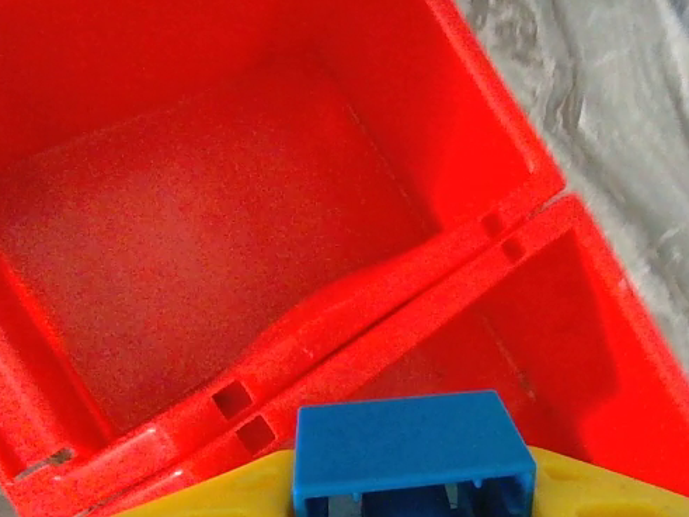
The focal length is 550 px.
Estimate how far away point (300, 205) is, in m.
0.219
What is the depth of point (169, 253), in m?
0.196
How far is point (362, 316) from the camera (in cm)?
14.1
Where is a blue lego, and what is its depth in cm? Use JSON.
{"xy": [435, 500], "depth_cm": 7.8}
